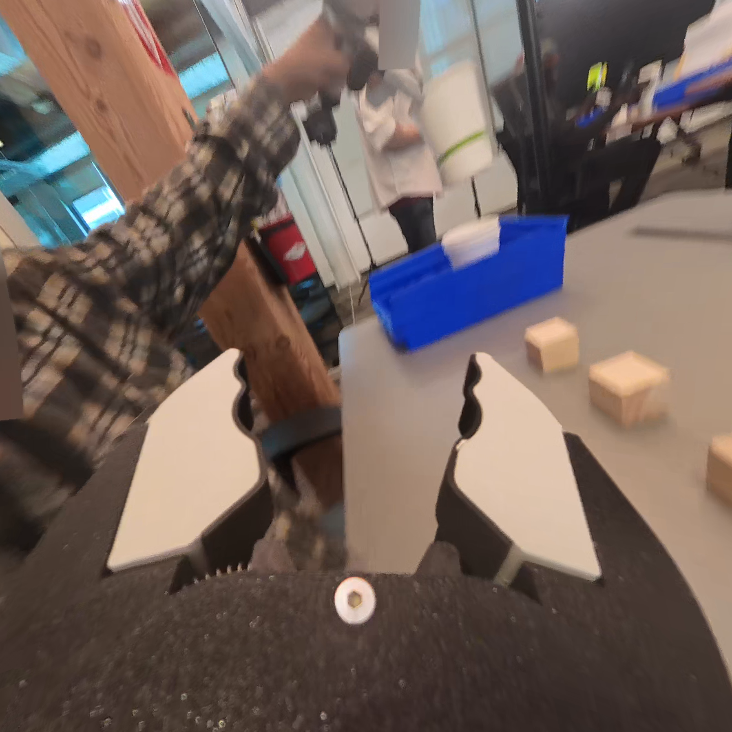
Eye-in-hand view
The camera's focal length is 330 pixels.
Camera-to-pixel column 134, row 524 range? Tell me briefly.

From where the picture was taken, pixel column 134, row 524 is about 6.1 centimeters away.

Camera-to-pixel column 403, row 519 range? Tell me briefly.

From where the picture was taken, pixel column 403, row 519 is about 28.4 centimeters away.

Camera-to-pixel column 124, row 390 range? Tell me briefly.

From where the picture was taken, pixel column 124, row 390 is about 26.8 centimeters away.

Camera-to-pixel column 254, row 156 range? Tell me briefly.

From where the picture was taken, pixel column 254, row 156 is about 40.9 centimeters away.

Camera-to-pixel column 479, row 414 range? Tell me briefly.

From where the picture was taken, pixel column 479, row 414 is about 9.3 centimeters away.

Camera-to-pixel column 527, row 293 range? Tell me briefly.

From where the picture was taken, pixel column 527, row 293 is about 53.2 centimeters away.

